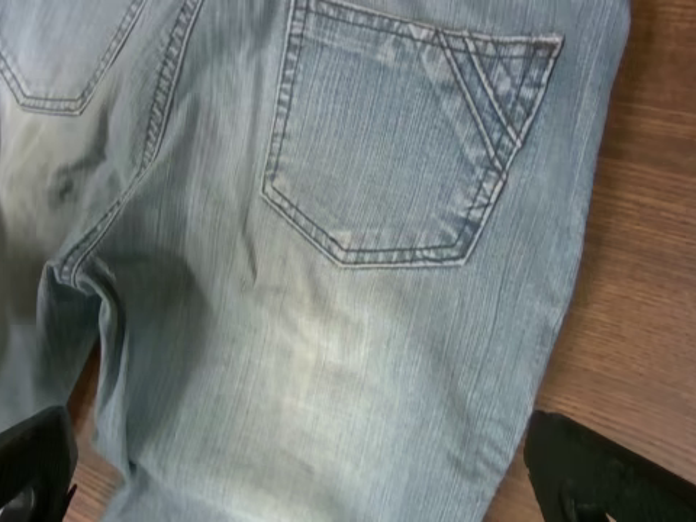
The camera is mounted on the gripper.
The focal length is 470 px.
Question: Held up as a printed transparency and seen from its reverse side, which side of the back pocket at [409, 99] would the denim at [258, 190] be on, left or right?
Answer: right

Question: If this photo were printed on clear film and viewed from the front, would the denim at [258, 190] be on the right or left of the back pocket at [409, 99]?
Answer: left

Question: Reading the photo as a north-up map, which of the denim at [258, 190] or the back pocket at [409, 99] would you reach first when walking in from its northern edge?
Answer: the back pocket

